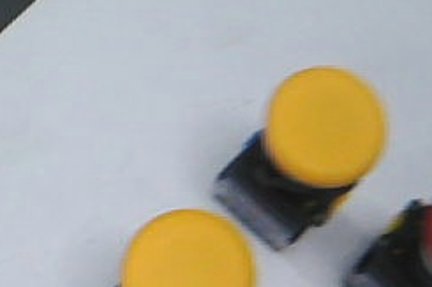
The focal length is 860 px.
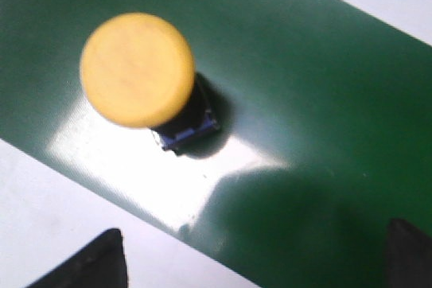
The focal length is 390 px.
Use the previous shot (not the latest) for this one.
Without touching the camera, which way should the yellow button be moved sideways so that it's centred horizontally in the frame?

Left

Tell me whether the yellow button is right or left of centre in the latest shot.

Left

